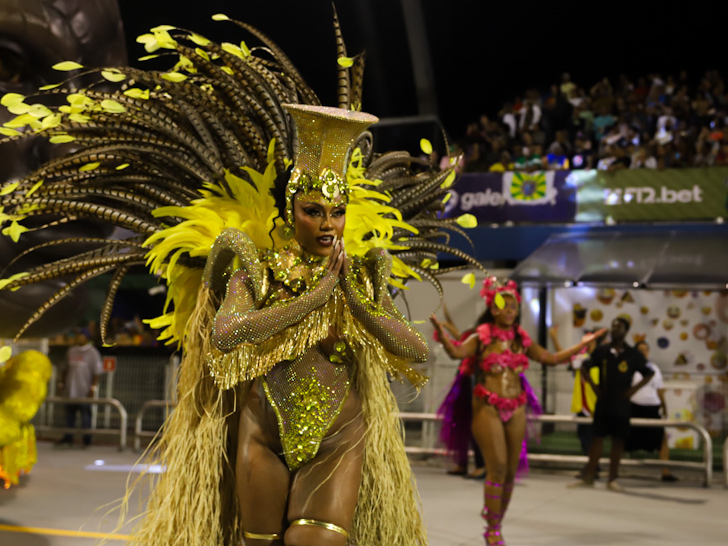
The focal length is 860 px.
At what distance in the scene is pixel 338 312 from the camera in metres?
2.89

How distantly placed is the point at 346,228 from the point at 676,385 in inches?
317

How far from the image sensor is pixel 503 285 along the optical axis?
634cm

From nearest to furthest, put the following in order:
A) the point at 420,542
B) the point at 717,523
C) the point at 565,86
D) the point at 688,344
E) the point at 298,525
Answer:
the point at 298,525 < the point at 420,542 < the point at 717,523 < the point at 688,344 < the point at 565,86

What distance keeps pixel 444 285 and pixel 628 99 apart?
17.9ft

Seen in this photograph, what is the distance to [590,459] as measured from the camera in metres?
8.85

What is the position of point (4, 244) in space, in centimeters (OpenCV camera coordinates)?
(-129, -10, 311)

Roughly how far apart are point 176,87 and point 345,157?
2.44 feet

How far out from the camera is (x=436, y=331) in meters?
6.09

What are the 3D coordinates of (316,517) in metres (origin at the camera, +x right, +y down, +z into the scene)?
(-0.15, 0.76, 2.68)

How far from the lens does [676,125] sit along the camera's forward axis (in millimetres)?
14541

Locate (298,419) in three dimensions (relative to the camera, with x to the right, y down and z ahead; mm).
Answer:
(-209, 468, 2754)

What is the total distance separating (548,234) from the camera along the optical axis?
13820mm

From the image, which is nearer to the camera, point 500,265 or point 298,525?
point 298,525

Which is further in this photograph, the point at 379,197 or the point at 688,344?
the point at 688,344

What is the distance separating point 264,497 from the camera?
2.73 metres

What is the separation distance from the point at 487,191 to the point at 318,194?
11.6 meters

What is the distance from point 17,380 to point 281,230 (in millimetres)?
5373

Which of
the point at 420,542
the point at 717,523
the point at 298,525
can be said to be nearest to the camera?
the point at 298,525

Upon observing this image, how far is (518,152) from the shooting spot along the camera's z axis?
15.6m

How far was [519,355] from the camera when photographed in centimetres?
592

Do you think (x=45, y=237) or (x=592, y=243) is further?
(x=592, y=243)

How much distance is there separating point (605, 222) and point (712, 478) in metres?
5.04
